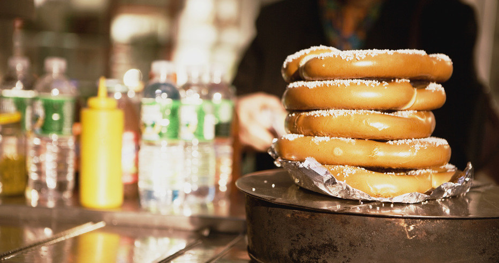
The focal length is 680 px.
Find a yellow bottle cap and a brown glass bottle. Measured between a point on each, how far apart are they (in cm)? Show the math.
Yellow bottle cap: pixel (102, 98), depth ≈ 90.8 cm
Brown glass bottle: pixel (128, 135), depth ≈ 97.0 cm
Offset across the image ≈ 5.6 cm
Depth offset = 97.0 - 90.8 = 6.2 cm
Total distance = √(offset across the image² + depth offset²) = √(5.6² + 6.2²) = 8.4 cm
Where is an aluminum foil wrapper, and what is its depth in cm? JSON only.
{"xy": [342, 190], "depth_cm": 65.4}
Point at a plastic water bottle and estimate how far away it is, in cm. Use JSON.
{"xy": [160, 142], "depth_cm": 94.6}
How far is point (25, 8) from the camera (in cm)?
82.6
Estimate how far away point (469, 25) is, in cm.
124.0
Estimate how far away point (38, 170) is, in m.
1.04
